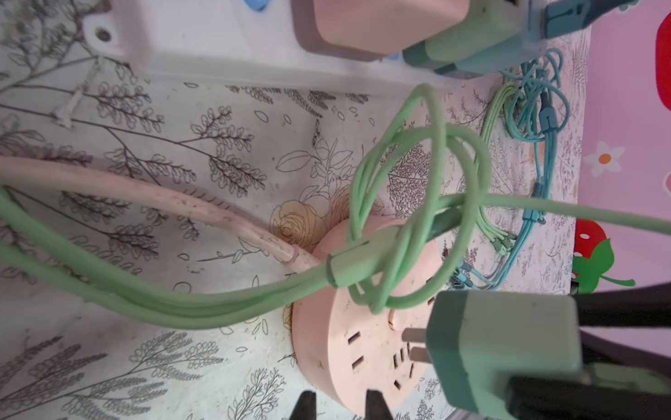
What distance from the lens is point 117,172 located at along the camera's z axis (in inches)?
4.12

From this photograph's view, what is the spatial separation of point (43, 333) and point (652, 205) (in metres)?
0.80

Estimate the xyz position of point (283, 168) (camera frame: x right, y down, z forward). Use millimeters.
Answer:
(-24, -18, 146)

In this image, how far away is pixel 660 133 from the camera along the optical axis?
1.747 ft

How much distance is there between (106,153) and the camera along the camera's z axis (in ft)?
0.34

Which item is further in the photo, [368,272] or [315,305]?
[315,305]

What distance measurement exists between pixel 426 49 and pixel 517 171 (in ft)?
0.89

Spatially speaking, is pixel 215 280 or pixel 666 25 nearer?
pixel 215 280

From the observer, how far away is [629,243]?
22.24 inches

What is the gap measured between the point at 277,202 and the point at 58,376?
93 millimetres

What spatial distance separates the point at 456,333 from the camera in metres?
0.10

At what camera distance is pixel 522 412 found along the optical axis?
9.1cm

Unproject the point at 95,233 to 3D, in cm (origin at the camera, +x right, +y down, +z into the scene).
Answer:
(-7.8, 0.7, 10.1)

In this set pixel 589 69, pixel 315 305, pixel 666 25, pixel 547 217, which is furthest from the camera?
pixel 589 69

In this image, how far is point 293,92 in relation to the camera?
5.85 inches

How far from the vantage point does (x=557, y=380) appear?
0.08m

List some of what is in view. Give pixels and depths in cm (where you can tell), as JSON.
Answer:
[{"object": "green cable", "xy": [434, 164]}, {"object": "green plug", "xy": [500, 347], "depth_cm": 9.0}, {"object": "white power strip", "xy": [183, 15], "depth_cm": 8.9}, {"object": "round pink socket", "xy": [344, 352], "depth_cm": 13.7}]

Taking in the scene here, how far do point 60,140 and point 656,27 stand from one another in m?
0.82
